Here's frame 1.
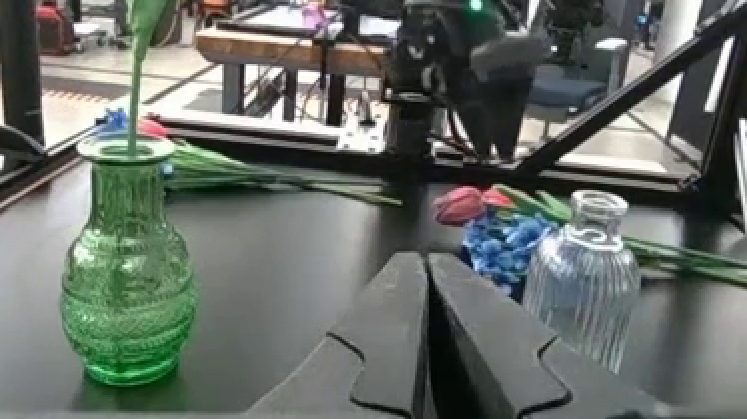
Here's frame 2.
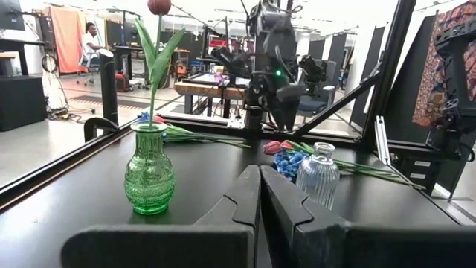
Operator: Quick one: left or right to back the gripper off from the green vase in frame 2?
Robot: Right.
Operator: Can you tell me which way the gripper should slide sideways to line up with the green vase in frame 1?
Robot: Left.
